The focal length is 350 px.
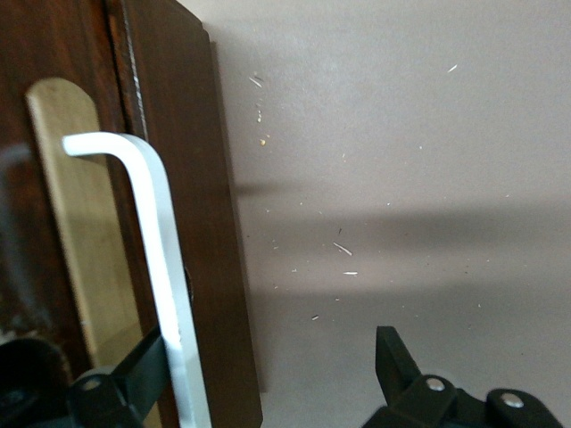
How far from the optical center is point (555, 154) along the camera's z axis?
0.231 m

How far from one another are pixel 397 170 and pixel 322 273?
9.9 centimetres

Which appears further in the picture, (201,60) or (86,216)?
(201,60)

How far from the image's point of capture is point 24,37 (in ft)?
0.391

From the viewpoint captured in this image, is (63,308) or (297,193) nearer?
(63,308)

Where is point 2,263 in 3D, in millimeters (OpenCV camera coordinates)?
(-91, 15, 110)

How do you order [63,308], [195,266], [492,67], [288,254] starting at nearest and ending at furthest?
1. [63,308]
2. [195,266]
3. [492,67]
4. [288,254]

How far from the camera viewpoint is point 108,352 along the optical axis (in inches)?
5.51

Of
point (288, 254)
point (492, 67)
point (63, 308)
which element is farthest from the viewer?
point (288, 254)

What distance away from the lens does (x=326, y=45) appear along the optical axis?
24.4 cm

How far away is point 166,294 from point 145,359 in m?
0.024

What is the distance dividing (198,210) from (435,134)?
0.562ft

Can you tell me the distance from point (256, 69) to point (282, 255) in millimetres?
145

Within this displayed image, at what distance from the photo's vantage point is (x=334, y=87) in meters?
0.249

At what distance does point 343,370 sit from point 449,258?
130 mm

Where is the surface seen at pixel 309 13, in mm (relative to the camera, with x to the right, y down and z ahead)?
(15, -144, 242)

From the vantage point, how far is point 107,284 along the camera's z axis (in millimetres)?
143

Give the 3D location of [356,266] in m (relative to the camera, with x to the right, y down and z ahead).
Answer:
(0.054, 0.038, 0.274)

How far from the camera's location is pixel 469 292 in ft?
0.858

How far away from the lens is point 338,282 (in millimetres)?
280

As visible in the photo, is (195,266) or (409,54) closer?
(195,266)

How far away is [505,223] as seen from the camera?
0.809ft
